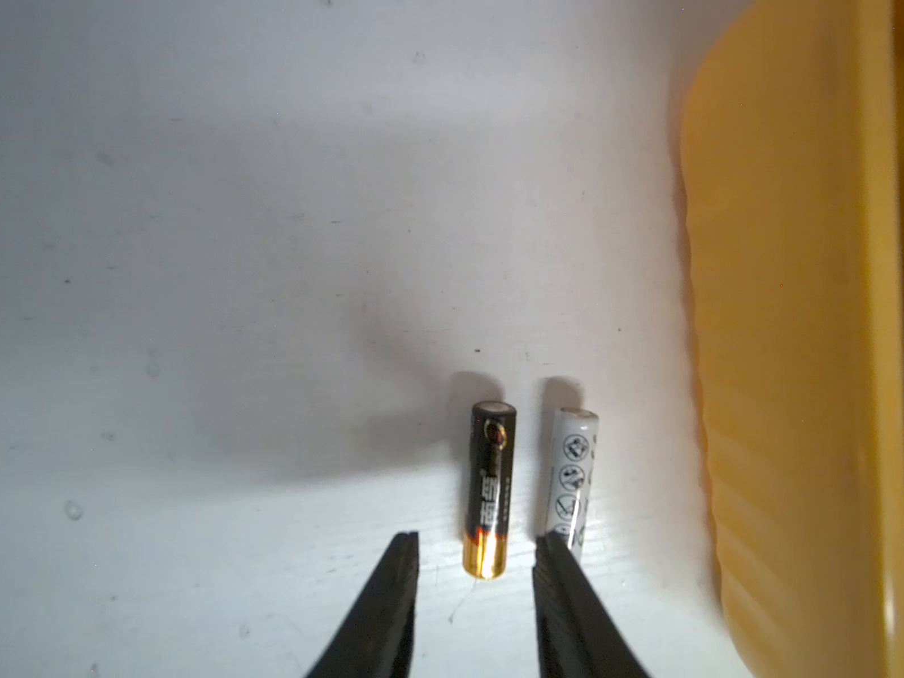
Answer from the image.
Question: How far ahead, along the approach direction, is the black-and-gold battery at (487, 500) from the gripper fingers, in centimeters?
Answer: 1.9 centimeters

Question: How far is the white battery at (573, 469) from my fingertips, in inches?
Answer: 1.5 inches

